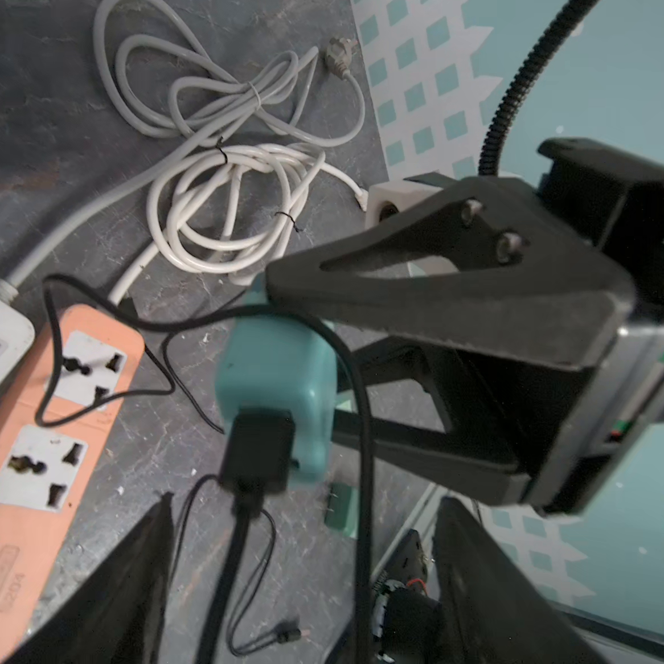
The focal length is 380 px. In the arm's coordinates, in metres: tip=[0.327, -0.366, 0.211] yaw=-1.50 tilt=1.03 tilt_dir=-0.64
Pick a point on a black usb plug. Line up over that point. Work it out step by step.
Black usb plug: pixel (255, 454)
Where the gripper would land: (76, 468)
Error right in the picture ~ -0.022 m (as if seen from straight overhead; perspective puts the point's pixel right of the landing spot)
Error up in the picture ~ 0.019 m
Picture right, in the arm's axes = (cos(yaw), sin(yaw)) = (cos(-1.50), sin(-1.50)) = (0.071, -0.997)
Picture up, in the arm's axes = (-sin(yaw), cos(yaw)) = (0.997, 0.071)
Move = error right * picture right + error up * picture up = -0.022 * (0.071, -0.997) + 0.019 * (0.997, 0.071) = (0.017, 0.023) m
Goal = tip + move = (0.327, -0.366) + (0.017, 0.023) = (0.344, -0.343) m
Length of the move = sqrt(0.017**2 + 0.023**2) = 0.029 m
Lined up already (within 0.02 m)? 0.029 >= 0.02, so no
